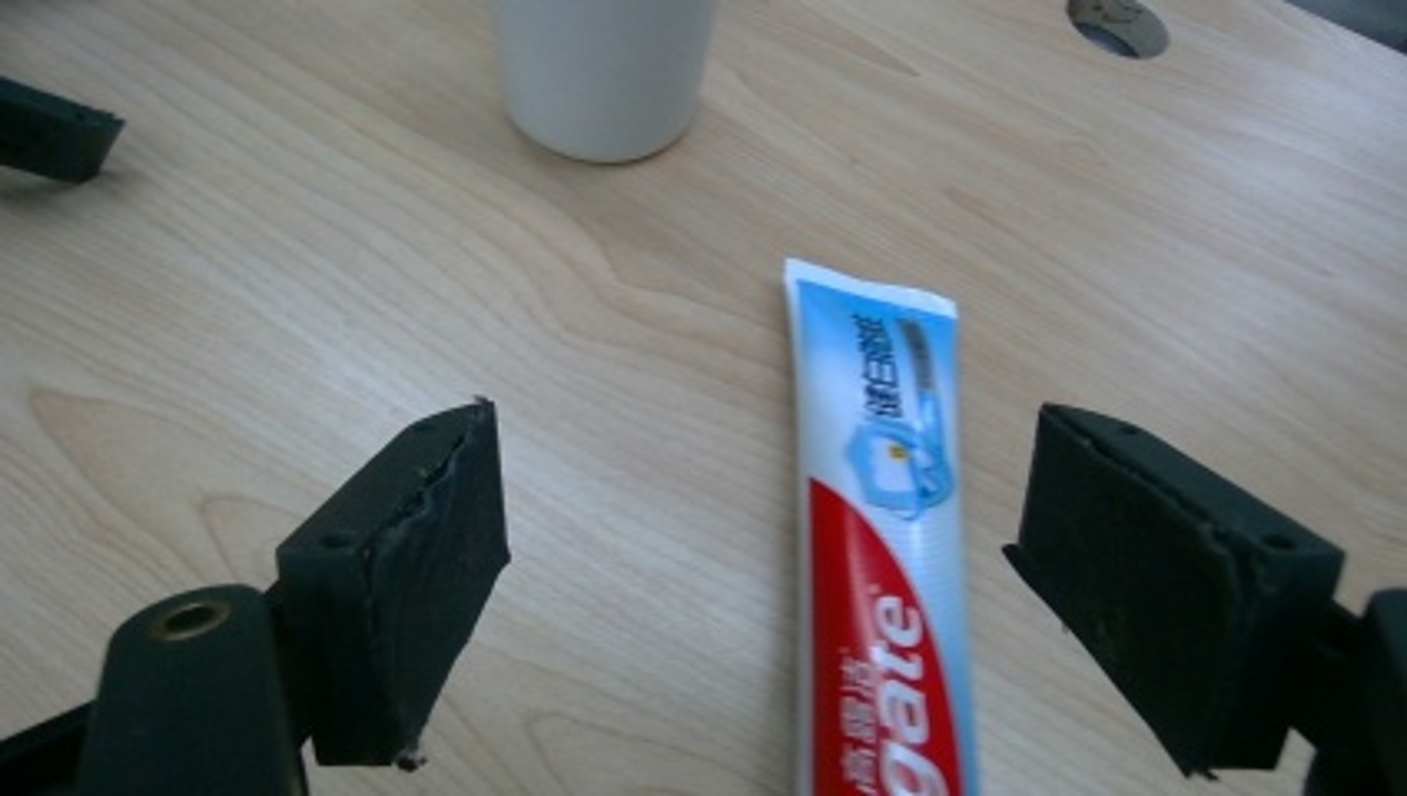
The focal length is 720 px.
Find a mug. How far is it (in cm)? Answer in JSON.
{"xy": [605, 67], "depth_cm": 21.0}
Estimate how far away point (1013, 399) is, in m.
0.226
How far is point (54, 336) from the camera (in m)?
0.193
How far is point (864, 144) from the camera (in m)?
0.271
